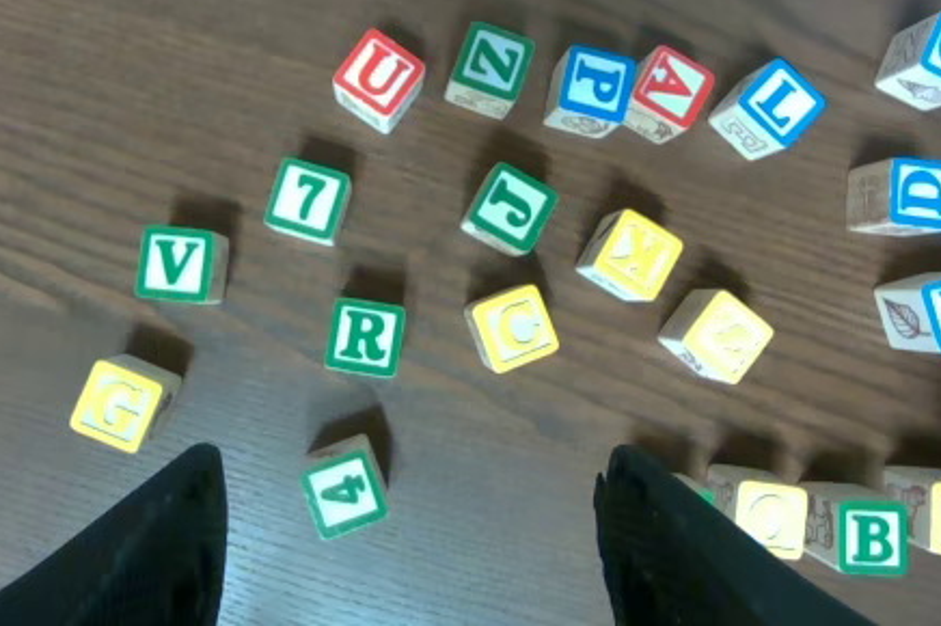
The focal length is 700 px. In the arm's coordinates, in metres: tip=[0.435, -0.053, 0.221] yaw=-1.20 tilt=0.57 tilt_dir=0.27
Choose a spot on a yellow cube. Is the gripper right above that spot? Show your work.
Yellow cube: pixel (510, 320)
Spot straight below the gripper: (373, 374)
Offset right in the picture ≈ 0.057 m
Offset up in the picture ≈ 0.023 m
Picture right, in the arm's axes = (cos(yaw), sin(yaw)) = (cos(-1.20), sin(-1.20)) = (0.362, -0.932)
Picture up, in the arm's axes = (-sin(yaw), cos(yaw)) = (0.932, 0.362)
Move = offset right × picture right + offset up × picture up = 0.057 × (0.362, -0.932) + 0.023 × (0.932, 0.362) = (0.042, -0.045) m
Target = tip + move = (0.435, -0.053) + (0.042, -0.045) = (0.477, -0.098) m
Distance to move = √(0.042² + (-0.045)²) = 0.062 m
Lined up (within 0.02 m)? 0.062 ≥ 0.02, so no
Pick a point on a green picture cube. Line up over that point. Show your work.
Green picture cube: pixel (307, 203)
Spot straight below the gripper: (373, 374)
Offset right in the picture ≈ -0.029 m
Offset up in the picture ≈ 0.070 m
Picture right, in the arm's axes = (cos(yaw), sin(yaw)) = (cos(-1.20), sin(-1.20)) = (0.362, -0.932)
Picture up, in the arm's axes = (-sin(yaw), cos(yaw)) = (0.932, 0.362)
Move = offset right × picture right + offset up × picture up = -0.029 × (0.362, -0.932) + 0.070 × (0.932, 0.362) = (0.055, 0.052) m
Target = tip + move = (0.435, -0.053) + (0.055, 0.052) = (0.490, -0.001) m
Distance to move = √(0.055² + 0.052²) = 0.076 m
Already lined up (within 0.02 m)? 0.076 ≥ 0.02, so no
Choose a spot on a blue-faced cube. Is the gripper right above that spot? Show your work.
Blue-faced cube: pixel (773, 104)
Spot straight below the gripper: (373, 374)
Offset right in the picture ≈ 0.175 m
Offset up in the picture ≈ 0.117 m
Picture right, in the arm's axes = (cos(yaw), sin(yaw)) = (cos(-1.20), sin(-1.20)) = (0.362, -0.932)
Picture up, in the arm's axes = (-sin(yaw), cos(yaw)) = (0.932, 0.362)
Move = offset right × picture right + offset up × picture up = 0.175 × (0.362, -0.932) + 0.117 × (0.932, 0.362) = (0.172, -0.121) m
Target = tip + move = (0.435, -0.053) + (0.172, -0.121) = (0.607, -0.174) m
Distance to move = √(0.172² + (-0.121)²) = 0.210 m
Lined up (within 0.02 m)? 0.210 ≥ 0.02, so no
